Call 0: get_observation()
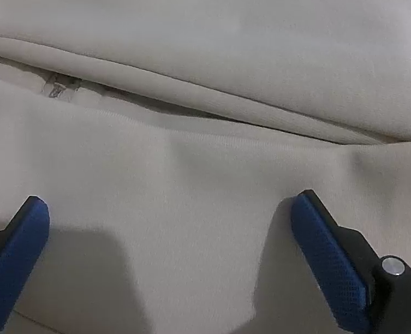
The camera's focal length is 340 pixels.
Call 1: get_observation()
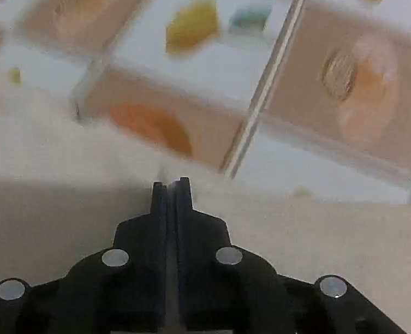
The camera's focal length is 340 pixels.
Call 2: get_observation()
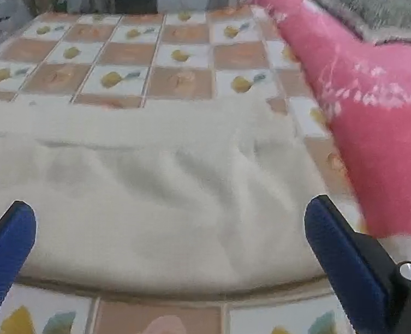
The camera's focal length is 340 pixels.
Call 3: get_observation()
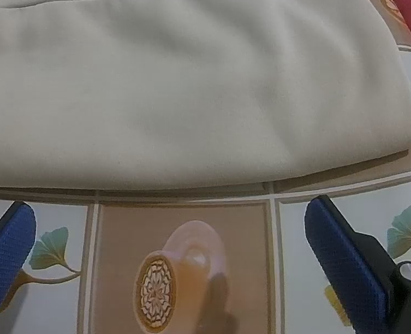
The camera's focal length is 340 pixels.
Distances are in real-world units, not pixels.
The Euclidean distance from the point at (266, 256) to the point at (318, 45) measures 12.9 cm.
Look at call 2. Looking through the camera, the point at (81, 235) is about 26.0 cm away.
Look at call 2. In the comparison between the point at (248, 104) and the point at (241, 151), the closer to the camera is the point at (241, 151).
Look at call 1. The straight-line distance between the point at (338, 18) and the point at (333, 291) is 17.8 cm.
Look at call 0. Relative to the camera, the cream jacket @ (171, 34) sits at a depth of 12.9 cm.
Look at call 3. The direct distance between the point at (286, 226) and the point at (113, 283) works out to 9.7 cm.
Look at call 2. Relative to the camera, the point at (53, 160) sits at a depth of 30.8 cm.
